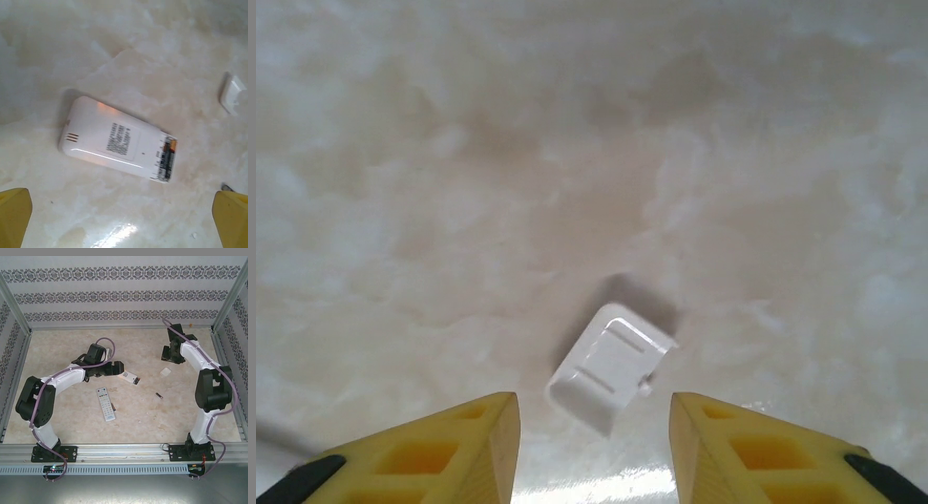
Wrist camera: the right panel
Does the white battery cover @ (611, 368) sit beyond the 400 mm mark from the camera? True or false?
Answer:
False.
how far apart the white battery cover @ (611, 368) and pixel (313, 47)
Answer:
Somewhere around 201 mm.
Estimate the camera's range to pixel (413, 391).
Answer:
199 mm or so.
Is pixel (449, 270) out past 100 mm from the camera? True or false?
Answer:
True.
